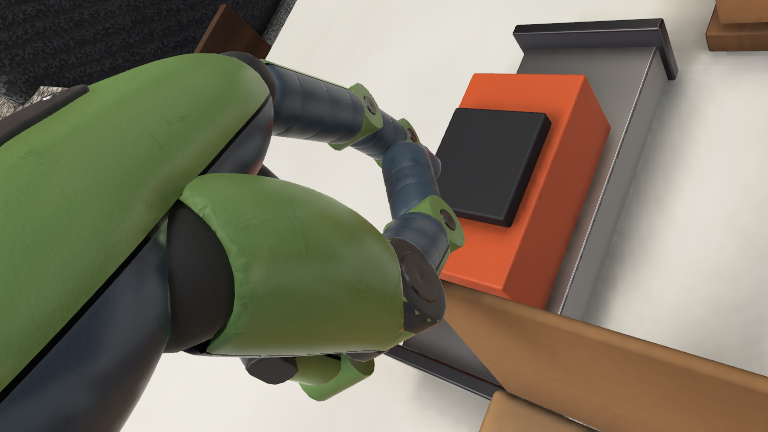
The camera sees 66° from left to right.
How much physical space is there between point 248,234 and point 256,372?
0.164ft

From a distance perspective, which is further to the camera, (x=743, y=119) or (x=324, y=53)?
(x=324, y=53)

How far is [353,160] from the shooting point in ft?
1.905

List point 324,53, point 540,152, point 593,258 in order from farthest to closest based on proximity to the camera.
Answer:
point 324,53, point 593,258, point 540,152

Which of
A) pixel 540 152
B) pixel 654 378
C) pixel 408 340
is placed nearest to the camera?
pixel 654 378

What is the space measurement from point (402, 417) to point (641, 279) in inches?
7.57

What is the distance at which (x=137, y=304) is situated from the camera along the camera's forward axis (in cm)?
6.8

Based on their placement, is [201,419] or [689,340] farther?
[201,419]

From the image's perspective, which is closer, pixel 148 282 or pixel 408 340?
pixel 148 282

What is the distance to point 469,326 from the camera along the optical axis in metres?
0.203

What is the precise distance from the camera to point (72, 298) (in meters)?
0.060

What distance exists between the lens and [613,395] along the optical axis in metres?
0.185

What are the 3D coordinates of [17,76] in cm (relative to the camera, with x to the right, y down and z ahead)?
(-52.1, -19.8, 83.7)

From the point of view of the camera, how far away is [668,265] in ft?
1.224

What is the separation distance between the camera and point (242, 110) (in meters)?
0.105

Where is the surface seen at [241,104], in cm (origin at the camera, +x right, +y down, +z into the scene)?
(-2.5, -2.0, 10.5)

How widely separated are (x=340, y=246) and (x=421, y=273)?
0.118 feet

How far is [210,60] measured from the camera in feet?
0.365

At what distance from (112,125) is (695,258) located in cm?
36.9

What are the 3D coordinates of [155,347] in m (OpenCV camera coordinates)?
(-0.027, 0.016, 0.070)

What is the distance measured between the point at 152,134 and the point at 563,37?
0.404 m

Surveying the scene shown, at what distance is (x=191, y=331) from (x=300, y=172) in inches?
21.46

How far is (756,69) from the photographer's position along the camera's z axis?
15.62 inches
